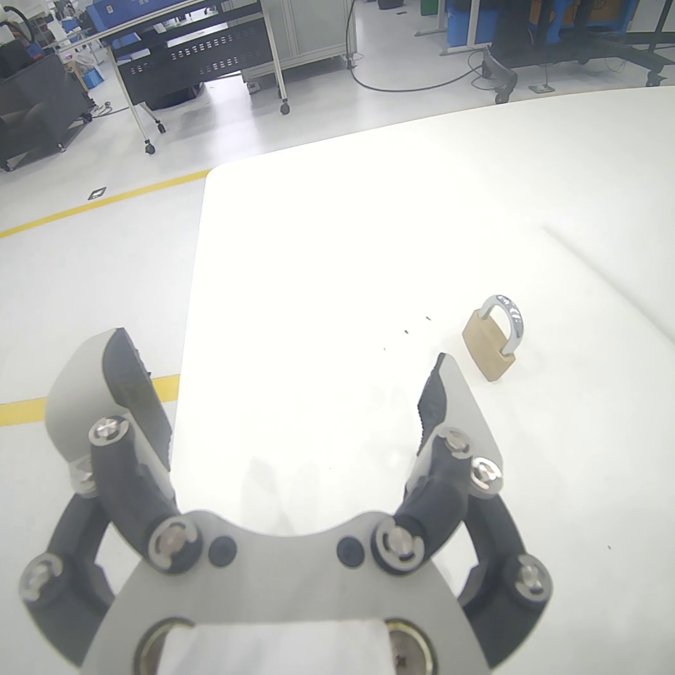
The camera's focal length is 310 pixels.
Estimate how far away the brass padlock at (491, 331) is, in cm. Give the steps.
Real span ≈ 4.2 cm
Edge pixels: (472, 313), (515, 355)
Apparent span = √((515 - 472)² + (355 - 313)²) = 60 px
Distance from the camera = focal length · real span / apparent span = 310 · 4.2 / 60 = 21.7 cm
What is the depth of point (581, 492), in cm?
17.9
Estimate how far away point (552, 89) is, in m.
1.790
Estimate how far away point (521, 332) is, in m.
0.185
